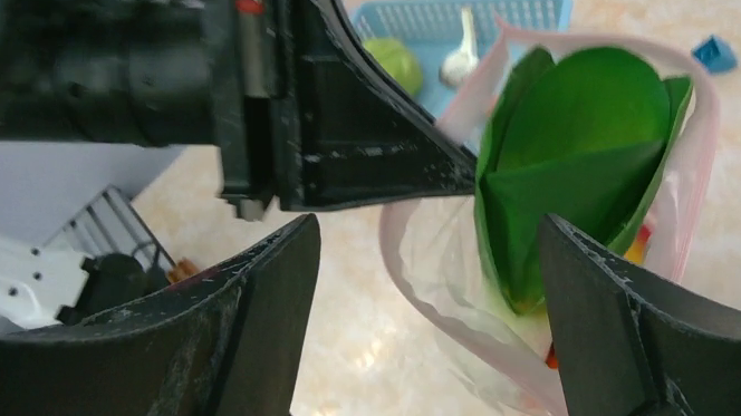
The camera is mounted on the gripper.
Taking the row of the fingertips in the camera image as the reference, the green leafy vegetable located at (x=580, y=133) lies above it.
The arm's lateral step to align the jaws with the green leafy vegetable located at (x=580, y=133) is 63 mm right.
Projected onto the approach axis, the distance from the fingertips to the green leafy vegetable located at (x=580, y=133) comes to 58 mm.
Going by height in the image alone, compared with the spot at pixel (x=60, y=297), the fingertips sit higher.
